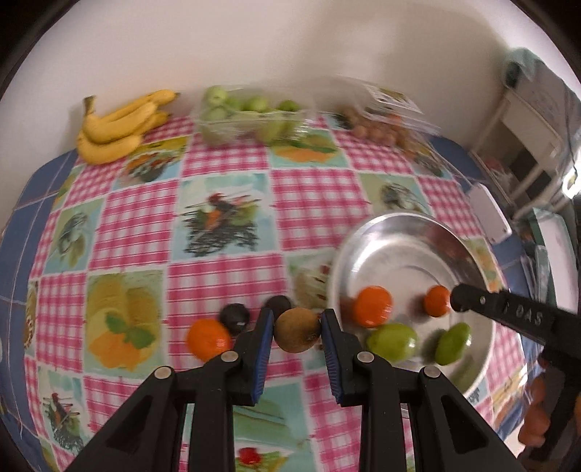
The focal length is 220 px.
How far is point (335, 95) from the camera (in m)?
0.373
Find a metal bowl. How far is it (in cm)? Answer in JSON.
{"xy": [406, 253], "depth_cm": 25.8}
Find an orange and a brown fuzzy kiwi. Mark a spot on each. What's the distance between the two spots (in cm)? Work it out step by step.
Orange: at (372, 308), depth ≈ 18.7 cm
Brown fuzzy kiwi: at (297, 328), depth ≈ 11.3 cm
Offset in the image plane ≈ 6.9 cm
Depth offset = 18.7 − 11.3 = 7.4 cm
Distance = √(offset in the image plane² + depth offset²) = √(6.9² + 7.4²) = 10.1 cm
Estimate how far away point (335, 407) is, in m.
0.171
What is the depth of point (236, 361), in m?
0.071
